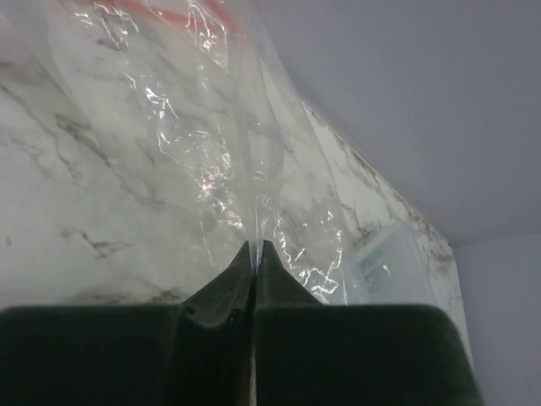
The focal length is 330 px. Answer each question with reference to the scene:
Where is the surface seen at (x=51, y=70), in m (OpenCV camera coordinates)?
(-0.113, -0.069, 0.168)

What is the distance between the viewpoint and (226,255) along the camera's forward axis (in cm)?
22.4

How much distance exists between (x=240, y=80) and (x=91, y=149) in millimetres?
154

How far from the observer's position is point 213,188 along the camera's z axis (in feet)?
0.756

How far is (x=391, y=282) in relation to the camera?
1.195 feet

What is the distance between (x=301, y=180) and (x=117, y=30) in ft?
0.616

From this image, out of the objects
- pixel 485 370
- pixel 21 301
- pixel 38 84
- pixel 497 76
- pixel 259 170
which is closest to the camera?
pixel 21 301

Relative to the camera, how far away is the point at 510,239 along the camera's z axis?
2.124 feet

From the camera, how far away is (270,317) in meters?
0.033

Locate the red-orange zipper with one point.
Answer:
(160, 10)

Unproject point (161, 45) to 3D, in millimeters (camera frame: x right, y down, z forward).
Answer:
(-77, -110, 228)

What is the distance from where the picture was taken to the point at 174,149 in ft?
0.703

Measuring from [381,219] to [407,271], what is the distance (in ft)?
0.266

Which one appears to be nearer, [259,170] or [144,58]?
[144,58]

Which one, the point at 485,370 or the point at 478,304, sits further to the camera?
the point at 478,304

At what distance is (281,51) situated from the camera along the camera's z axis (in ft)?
1.065

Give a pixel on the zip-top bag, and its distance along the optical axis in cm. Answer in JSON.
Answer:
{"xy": [211, 152], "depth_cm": 23.9}

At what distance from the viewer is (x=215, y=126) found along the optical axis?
0.248 metres

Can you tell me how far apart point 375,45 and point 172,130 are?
21.2 centimetres
